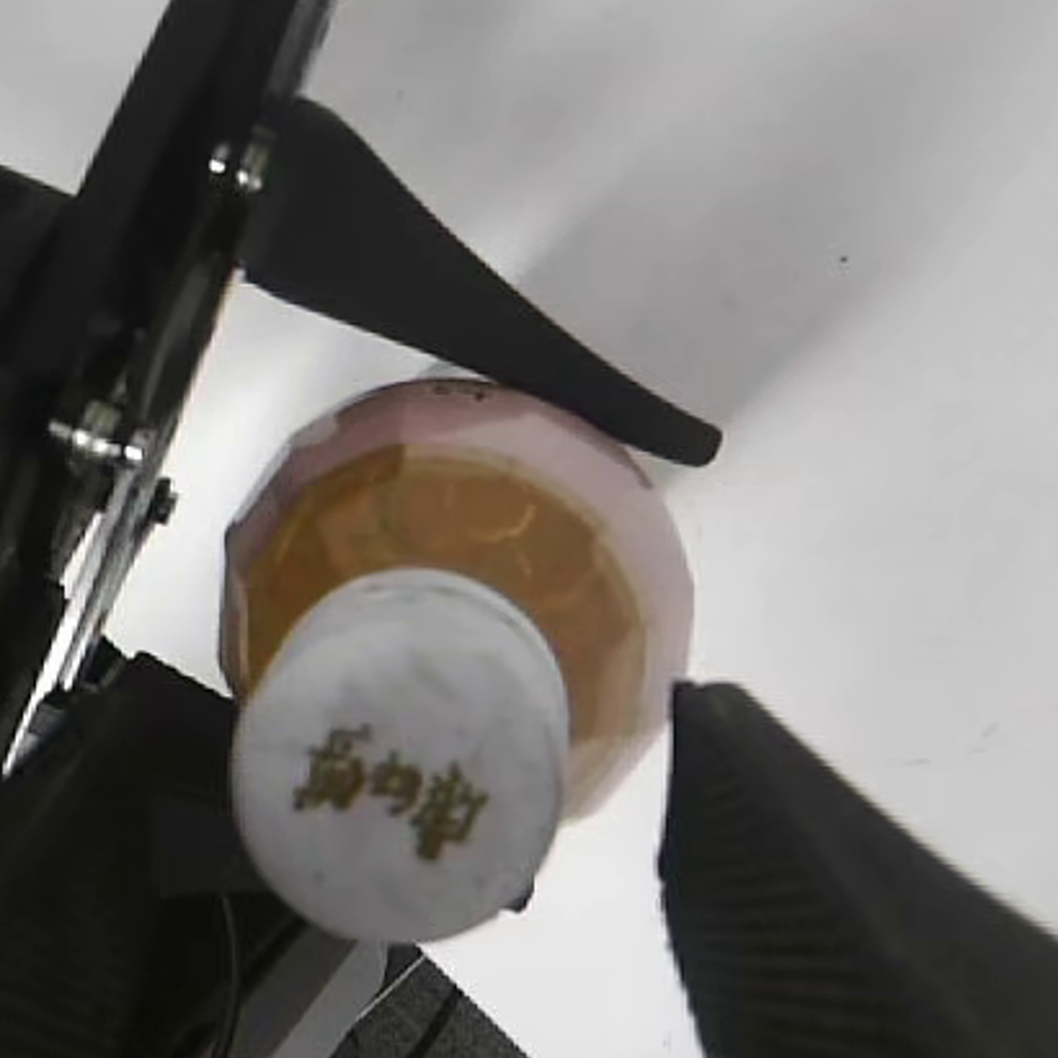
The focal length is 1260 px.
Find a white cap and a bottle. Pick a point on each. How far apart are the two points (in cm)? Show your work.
White cap: at (401, 749), depth ≈ 10.8 cm
Bottle: at (458, 607), depth ≈ 11.5 cm
Gap in the image plane ≈ 1.3 cm
Depth gap = 11.5 − 10.8 = 0.7 cm
Total distance = √(gap in the image plane² + depth gap²) = √(1.3² + 0.7²) = 1.5 cm
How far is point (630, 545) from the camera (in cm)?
15.6
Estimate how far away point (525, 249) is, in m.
0.320
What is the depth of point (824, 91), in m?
0.305
